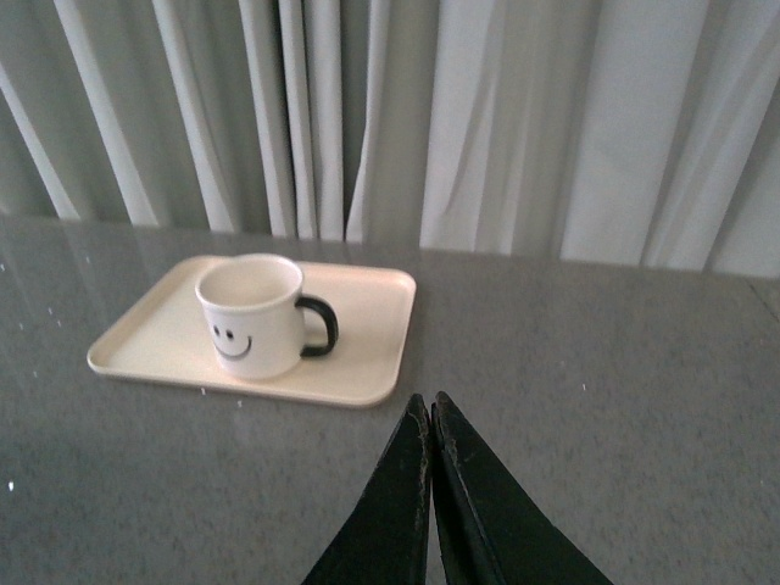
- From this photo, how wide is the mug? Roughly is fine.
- Something like 94 millimeters.
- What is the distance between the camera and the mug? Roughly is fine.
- Depth: 474 millimeters.
